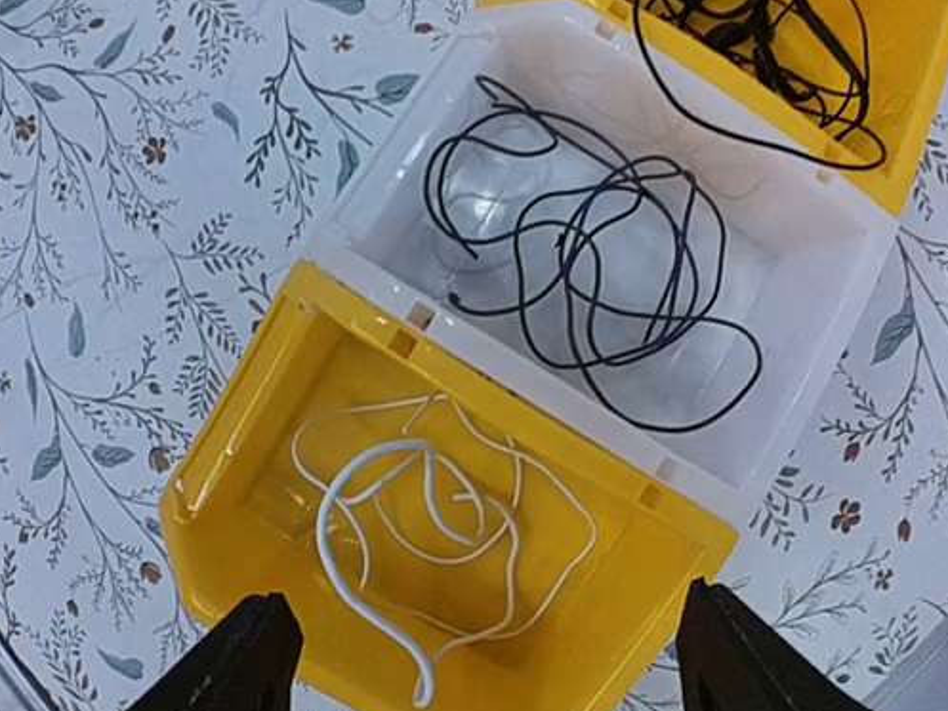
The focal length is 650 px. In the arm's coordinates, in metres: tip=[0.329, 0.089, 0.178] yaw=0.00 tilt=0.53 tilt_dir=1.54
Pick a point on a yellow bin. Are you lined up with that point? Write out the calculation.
Yellow bin: pixel (535, 692)
Going straight down, the gripper lands at: (476, 459)
Offset right in the picture ≈ 0.020 m
Offset up in the picture ≈ -0.091 m
Picture right, in the arm's axes = (cos(yaw), sin(yaw)) = (cos(0.00), sin(0.00)) = (1.000, 0.000)
Picture up, in the arm's axes = (-sin(yaw), cos(yaw)) = (0.000, 1.000)
Move = offset right × picture right + offset up × picture up = 0.020 × (1.000, 0.000) + (-0.091) × (0.000, 1.000) = (0.020, -0.091) m
New position = tip + move = (0.329, 0.089) + (0.020, -0.091) = (0.349, -0.002) m
Distance to move = √(0.020² + (-0.091)²) = 0.093 m
Lined up (within 0.02 m)? 0.093 ≥ 0.02, so no
